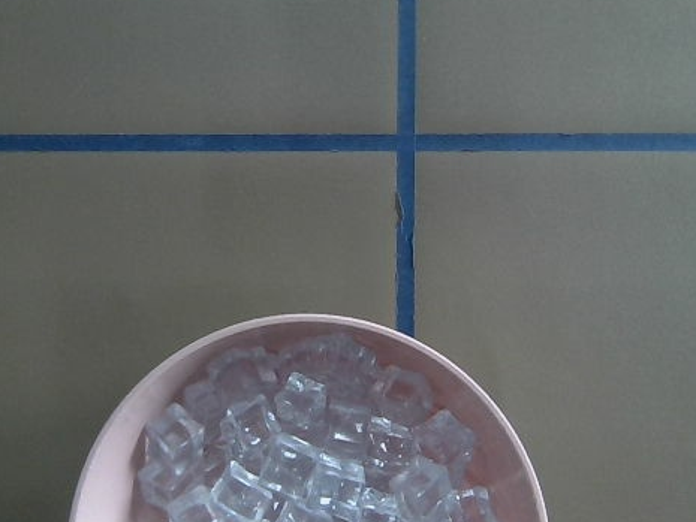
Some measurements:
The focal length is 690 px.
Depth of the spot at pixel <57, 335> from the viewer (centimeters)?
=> 39.0 centimeters.
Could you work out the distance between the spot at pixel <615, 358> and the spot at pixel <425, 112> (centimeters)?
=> 17.5 centimeters.
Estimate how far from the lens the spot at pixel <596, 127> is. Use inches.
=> 15.6 inches.
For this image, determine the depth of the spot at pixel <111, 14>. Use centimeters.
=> 40.1 centimeters.
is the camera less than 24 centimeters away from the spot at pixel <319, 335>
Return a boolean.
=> False
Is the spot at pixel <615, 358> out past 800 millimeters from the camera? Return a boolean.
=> False
